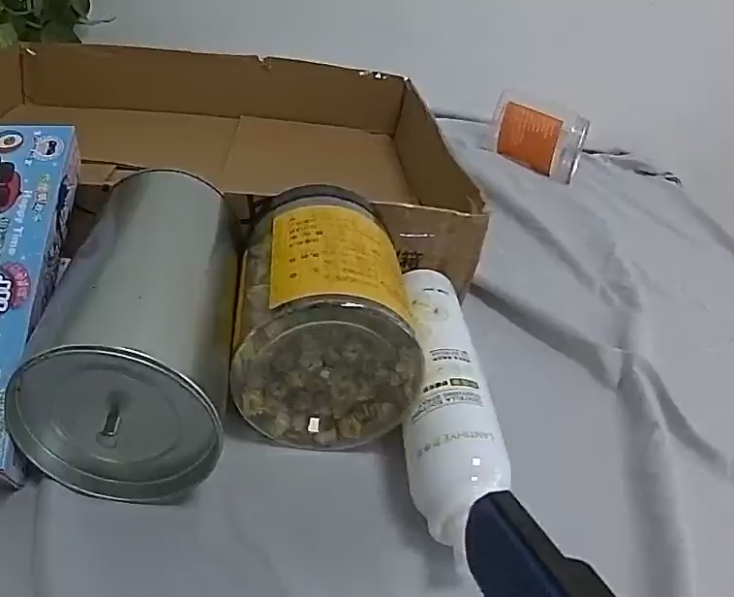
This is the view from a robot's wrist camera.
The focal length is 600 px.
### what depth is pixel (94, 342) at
18.9 centimeters.

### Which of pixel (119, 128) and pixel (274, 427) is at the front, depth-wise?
Pixel (274, 427).

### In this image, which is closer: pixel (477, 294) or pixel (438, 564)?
Pixel (438, 564).

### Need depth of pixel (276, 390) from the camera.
24.2 centimeters.

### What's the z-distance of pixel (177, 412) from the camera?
20.6 centimeters.

